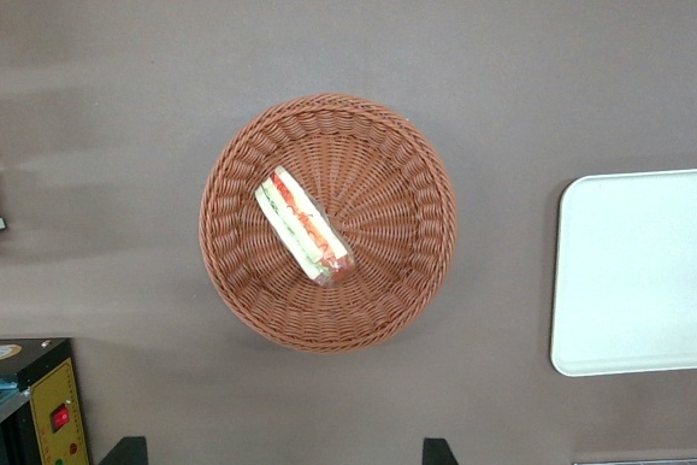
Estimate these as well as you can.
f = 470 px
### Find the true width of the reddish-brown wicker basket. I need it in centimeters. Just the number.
29.0

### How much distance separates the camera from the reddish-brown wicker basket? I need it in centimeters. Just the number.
55.4

